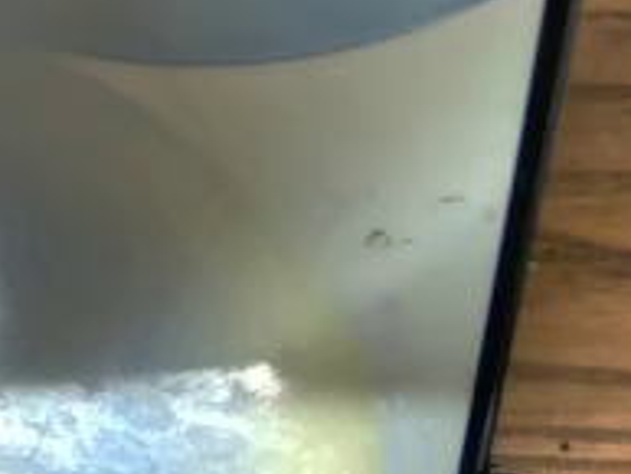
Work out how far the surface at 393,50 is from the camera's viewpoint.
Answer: Somewhere near 2.9 in.
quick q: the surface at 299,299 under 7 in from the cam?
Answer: yes
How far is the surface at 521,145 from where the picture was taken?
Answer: I'd say 3.1 in.
